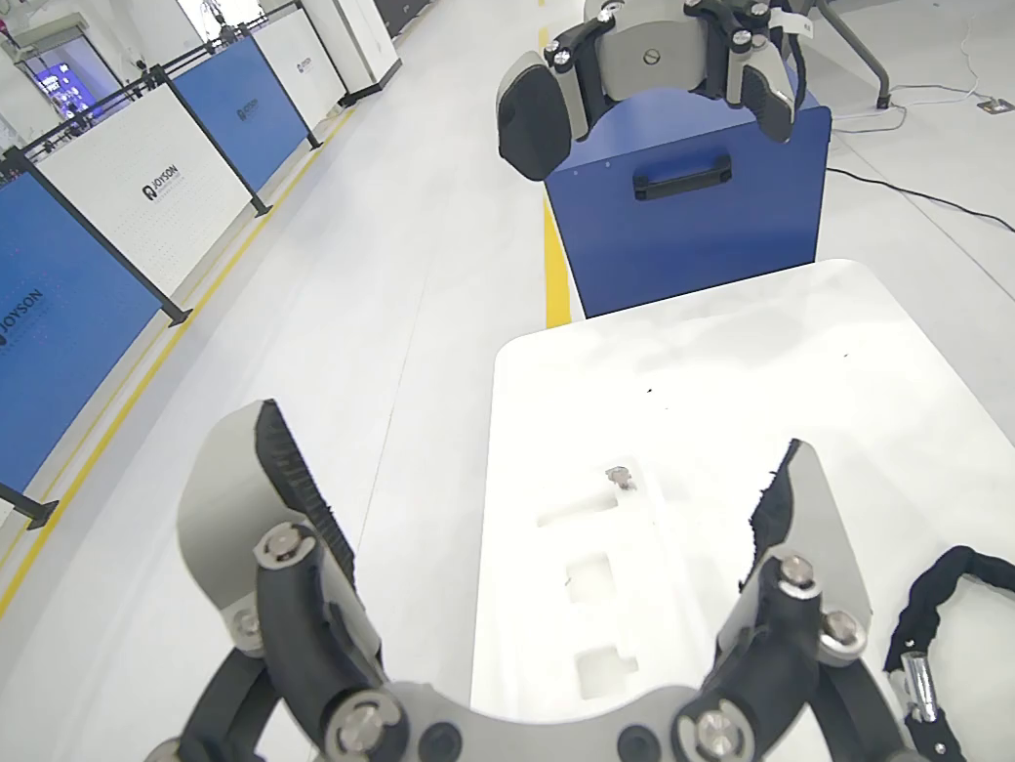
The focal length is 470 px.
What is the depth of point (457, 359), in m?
1.847
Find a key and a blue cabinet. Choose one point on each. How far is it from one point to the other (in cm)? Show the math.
Key: pixel (620, 478), depth ≈ 54.6 cm
Blue cabinet: pixel (687, 198), depth ≈ 71.1 cm
Difference across the image ≈ 42.9 cm
Depth difference = 71.1 - 54.6 = 16.5 cm
Total distance = √(difference across the image² + depth difference²) = √(42.9² + 16.5²) = 46.0 cm
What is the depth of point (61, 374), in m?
2.283
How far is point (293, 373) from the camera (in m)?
2.128
